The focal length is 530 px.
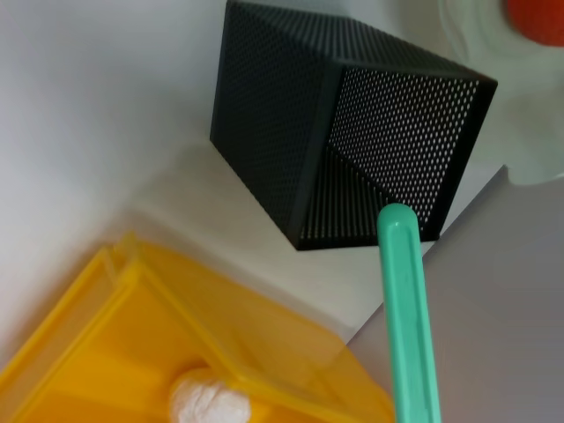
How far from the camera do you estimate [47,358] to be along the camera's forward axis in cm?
25.3

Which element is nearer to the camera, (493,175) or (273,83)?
(273,83)

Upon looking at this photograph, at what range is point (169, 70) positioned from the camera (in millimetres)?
256

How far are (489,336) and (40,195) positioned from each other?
0.943ft

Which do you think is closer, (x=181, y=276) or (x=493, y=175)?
(x=181, y=276)

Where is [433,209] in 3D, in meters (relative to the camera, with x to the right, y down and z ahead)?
(0.062, -0.002, 0.228)

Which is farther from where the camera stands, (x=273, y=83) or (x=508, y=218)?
(x=508, y=218)

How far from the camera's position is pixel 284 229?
20.6cm

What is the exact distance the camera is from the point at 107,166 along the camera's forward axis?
0.875 feet

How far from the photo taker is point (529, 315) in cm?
34.9

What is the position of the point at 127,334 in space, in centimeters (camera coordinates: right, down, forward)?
(-9.6, 7.3, 32.2)

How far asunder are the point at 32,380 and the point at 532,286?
0.301 metres

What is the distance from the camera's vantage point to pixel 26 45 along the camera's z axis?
0.226 m

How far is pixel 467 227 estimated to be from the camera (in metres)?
0.400

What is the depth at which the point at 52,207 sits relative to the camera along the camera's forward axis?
26.6 cm

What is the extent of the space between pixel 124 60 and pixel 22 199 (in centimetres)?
8.3

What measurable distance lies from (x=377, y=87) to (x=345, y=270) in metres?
0.157
